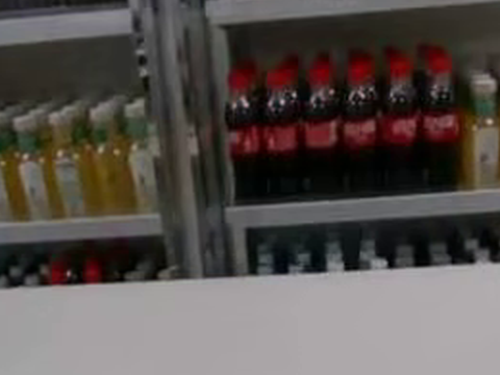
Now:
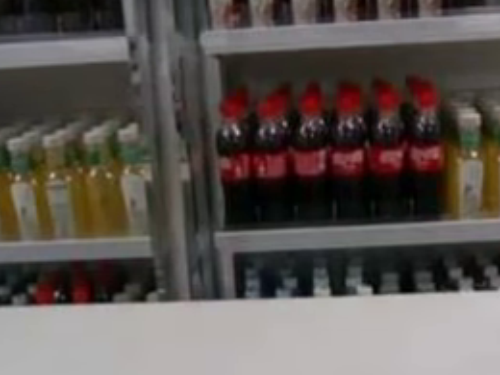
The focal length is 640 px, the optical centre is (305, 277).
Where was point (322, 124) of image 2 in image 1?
[332, 94]
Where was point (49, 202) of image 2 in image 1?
[57, 181]
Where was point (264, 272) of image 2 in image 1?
[276, 247]
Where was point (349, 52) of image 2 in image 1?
[359, 19]
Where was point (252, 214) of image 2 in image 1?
[263, 188]
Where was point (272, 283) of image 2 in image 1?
[284, 258]
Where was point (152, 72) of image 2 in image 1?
[158, 45]
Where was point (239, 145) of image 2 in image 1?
[248, 117]
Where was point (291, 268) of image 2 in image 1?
[304, 242]
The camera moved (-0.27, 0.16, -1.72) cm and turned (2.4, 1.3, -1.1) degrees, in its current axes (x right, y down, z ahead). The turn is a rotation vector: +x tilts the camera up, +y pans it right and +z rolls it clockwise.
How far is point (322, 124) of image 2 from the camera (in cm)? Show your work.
In image 1: (332, 94)
Lens distortion: small
With the camera's turn undone = (332, 94) rotated by (-2.4, -1.3, 1.1) degrees = (320, 123)
Shift in x = 320 - 322 = -2 px, too small to triangulate
Depth: about 115.0 cm
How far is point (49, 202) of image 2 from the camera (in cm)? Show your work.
In image 1: (57, 181)
Lens distortion: small
With the camera's turn undone = (57, 181) rotated by (-2.4, -1.3, 1.1) degrees = (43, 203)
Shift in x = 43 - 49 = -6 px, too small to triangulate
Depth: about 120.0 cm
